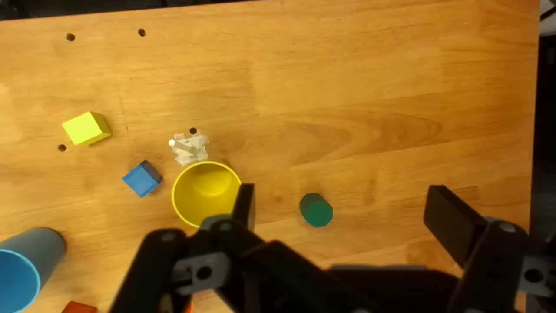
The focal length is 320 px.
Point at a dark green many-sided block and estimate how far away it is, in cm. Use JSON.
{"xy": [316, 213], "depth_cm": 42.6}
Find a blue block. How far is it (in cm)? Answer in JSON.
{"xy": [142, 179], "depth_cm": 39.1}
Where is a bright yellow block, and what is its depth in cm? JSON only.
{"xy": [85, 128], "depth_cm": 37.0}
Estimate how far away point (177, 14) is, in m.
0.388
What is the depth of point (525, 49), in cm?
47.0
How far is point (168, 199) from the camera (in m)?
0.430
